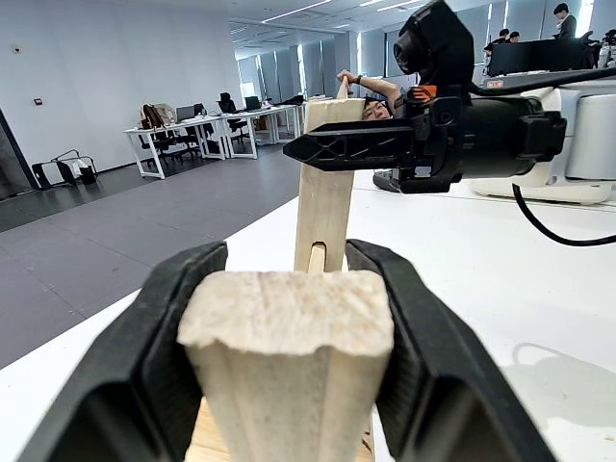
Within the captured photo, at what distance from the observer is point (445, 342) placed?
0.055 metres

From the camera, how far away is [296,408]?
63 mm

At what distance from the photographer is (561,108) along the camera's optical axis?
0.590 ft

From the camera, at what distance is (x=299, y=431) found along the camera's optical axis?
68mm

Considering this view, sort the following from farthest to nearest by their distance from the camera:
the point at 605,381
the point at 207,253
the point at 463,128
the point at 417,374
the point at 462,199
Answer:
the point at 462,199 → the point at 605,381 → the point at 463,128 → the point at 207,253 → the point at 417,374

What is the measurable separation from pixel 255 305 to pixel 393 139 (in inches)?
5.82

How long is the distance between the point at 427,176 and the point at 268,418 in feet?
0.553

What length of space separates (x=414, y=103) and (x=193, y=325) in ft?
0.607

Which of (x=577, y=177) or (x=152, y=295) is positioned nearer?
(x=152, y=295)

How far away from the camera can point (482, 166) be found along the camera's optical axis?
18.3 cm

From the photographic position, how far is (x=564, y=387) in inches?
9.40

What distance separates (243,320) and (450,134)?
0.543ft

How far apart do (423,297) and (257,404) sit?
0.140 feet

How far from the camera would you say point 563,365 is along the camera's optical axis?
0.842 ft

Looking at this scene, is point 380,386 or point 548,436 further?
point 548,436

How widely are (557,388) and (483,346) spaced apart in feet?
0.895

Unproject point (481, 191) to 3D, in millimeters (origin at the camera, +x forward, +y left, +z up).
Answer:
(621, -377, 108)

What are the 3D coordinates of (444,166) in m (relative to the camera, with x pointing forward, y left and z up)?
(0.178, -0.085, 0.046)

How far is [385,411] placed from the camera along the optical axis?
0.216 ft

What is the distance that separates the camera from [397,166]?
0.182 meters

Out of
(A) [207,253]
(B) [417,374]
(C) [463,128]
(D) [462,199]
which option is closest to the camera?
(B) [417,374]

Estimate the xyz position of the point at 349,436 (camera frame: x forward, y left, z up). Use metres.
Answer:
(0.070, -0.011, -0.047)

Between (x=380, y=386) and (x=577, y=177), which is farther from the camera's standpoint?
(x=577, y=177)
